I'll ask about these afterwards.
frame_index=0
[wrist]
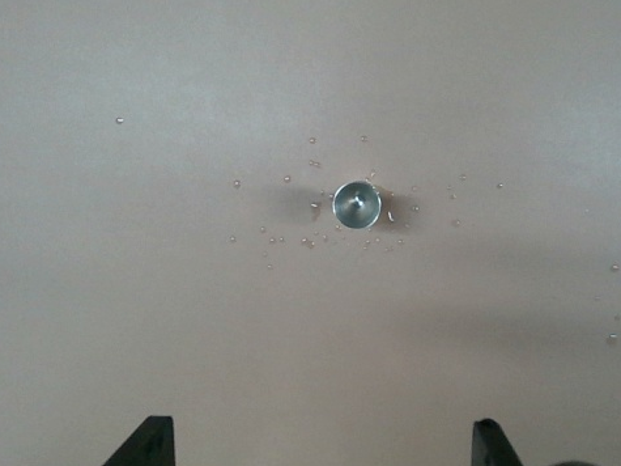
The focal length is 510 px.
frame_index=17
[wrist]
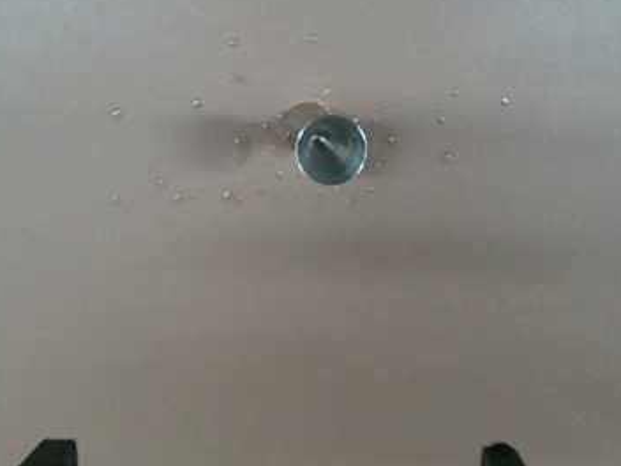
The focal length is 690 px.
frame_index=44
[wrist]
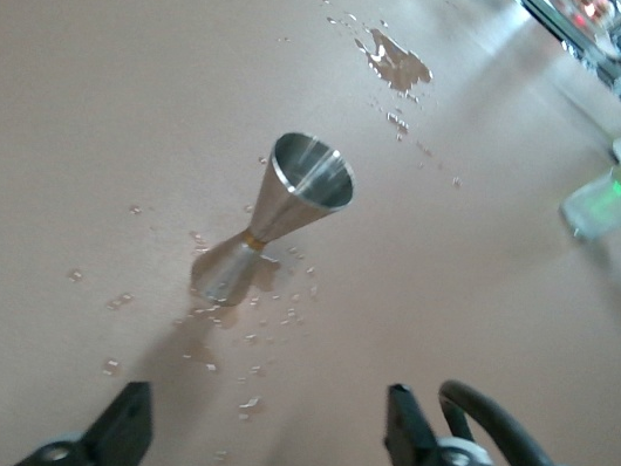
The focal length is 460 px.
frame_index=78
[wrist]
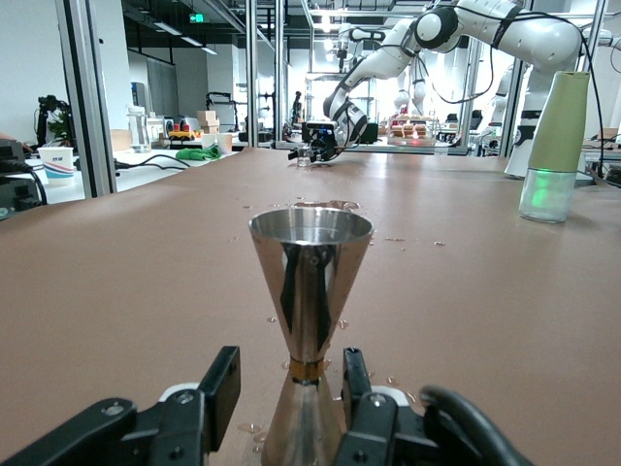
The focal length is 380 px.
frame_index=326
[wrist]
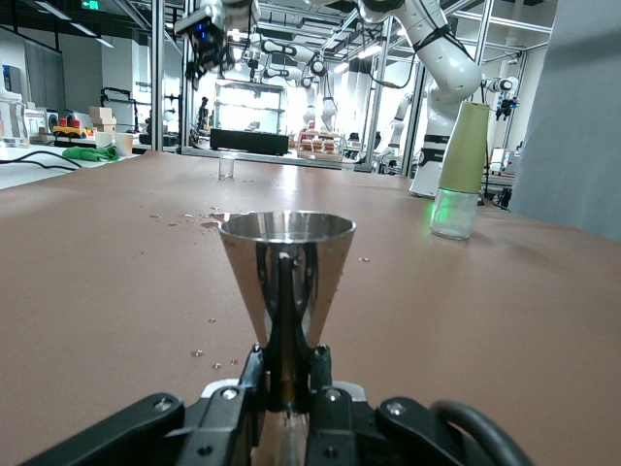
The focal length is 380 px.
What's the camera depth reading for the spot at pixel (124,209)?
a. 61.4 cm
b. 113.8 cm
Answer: a
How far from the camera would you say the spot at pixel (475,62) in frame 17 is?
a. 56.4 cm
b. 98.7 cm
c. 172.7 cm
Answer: a
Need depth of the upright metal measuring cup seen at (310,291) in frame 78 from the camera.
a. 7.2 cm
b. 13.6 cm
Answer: b
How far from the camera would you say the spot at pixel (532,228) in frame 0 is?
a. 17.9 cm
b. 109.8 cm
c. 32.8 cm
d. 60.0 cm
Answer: d
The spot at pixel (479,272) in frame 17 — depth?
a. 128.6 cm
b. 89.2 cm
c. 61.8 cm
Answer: c
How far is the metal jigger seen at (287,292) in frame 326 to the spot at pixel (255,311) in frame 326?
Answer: 1.5 cm
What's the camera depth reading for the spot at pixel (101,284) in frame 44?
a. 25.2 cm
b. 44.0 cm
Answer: a
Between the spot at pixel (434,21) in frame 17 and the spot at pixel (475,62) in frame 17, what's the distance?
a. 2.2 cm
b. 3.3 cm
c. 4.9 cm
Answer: c
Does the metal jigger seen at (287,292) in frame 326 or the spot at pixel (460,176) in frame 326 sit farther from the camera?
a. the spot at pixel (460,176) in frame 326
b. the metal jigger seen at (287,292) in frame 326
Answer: a
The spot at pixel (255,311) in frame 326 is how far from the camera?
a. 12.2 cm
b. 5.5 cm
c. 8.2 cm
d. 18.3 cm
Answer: a
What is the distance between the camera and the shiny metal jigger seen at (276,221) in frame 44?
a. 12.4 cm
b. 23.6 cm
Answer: b
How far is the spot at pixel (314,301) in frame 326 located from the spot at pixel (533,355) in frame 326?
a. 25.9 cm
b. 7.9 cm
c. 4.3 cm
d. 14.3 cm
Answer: a
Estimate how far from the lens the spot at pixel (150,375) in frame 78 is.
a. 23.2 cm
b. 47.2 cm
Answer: a
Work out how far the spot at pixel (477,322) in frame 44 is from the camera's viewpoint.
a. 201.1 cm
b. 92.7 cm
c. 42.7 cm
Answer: c
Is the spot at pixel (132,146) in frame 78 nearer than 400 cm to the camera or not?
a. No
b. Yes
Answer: b
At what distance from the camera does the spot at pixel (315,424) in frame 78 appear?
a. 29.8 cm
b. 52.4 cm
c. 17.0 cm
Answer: c
